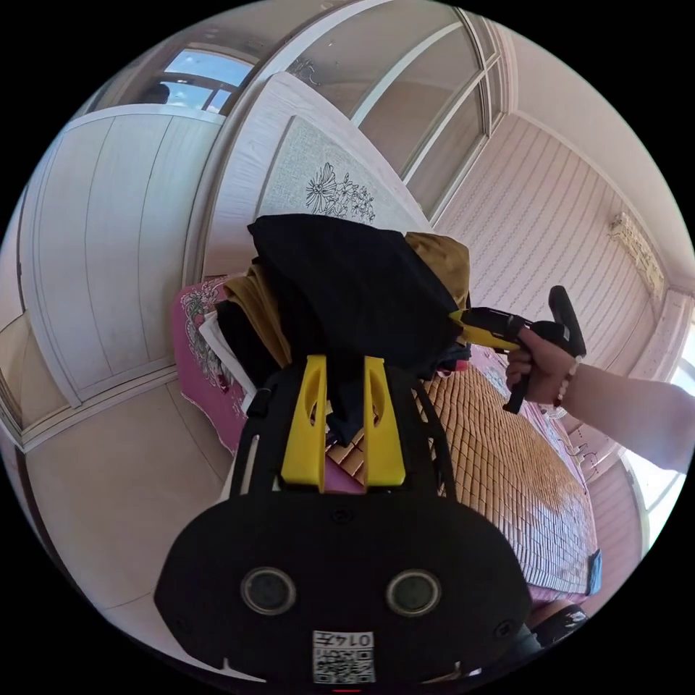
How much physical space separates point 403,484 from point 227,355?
23.4 cm

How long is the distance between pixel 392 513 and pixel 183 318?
404 mm

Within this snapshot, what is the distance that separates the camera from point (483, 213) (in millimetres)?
1213

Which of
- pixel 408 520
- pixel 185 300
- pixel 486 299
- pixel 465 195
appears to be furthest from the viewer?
pixel 486 299

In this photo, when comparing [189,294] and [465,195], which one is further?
[465,195]

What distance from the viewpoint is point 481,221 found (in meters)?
1.249

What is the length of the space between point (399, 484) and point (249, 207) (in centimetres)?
47.3

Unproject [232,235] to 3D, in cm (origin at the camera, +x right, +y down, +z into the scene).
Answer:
(-24.1, -23.9, 33.1)

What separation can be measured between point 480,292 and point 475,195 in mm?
887

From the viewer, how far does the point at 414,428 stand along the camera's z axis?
0.251 feet

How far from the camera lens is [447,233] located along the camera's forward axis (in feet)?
4.642

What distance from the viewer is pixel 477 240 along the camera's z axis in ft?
4.464

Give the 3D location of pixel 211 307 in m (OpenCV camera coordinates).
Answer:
(-0.225, -0.075, 0.278)

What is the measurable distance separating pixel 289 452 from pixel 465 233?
75.38 inches

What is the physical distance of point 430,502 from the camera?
0.154 feet

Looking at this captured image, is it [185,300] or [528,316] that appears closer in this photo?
[185,300]

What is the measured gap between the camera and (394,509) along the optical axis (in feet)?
0.151

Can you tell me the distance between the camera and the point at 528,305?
1.452 m

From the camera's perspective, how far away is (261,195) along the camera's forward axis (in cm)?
31.2

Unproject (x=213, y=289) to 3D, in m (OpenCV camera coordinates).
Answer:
(-0.238, -0.111, 0.297)

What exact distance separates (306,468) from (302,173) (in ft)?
1.706

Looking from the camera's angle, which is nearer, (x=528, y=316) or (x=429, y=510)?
(x=429, y=510)

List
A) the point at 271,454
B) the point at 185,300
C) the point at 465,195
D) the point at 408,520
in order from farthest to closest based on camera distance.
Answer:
1. the point at 465,195
2. the point at 185,300
3. the point at 271,454
4. the point at 408,520
